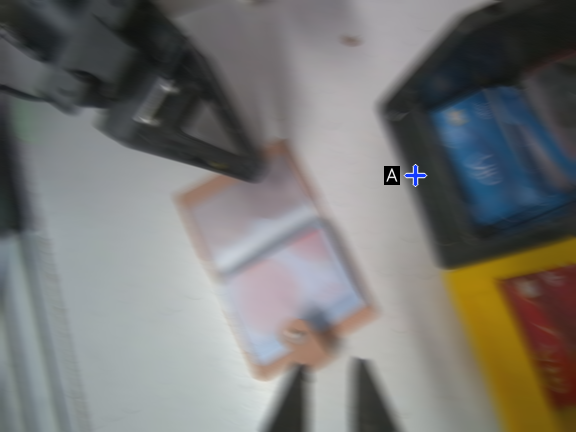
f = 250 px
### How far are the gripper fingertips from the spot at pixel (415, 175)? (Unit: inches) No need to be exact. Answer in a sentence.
From the fingertips, the distance to the spot at pixel (415, 175) comes to 5 inches.

